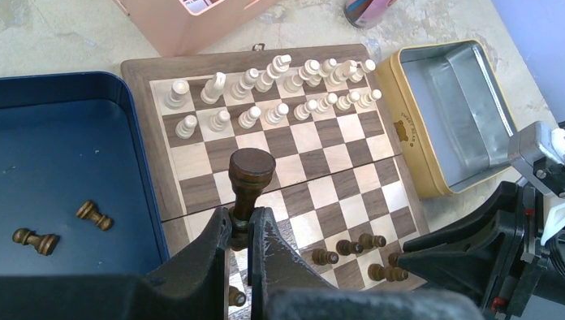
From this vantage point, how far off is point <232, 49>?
Point <232, 49> appears at a camera distance of 37.4 cm.
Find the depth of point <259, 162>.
Point <259, 162> has a depth from the camera of 12.8 cm.
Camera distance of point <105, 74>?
The depth of point <105, 74> is 25.2 cm.
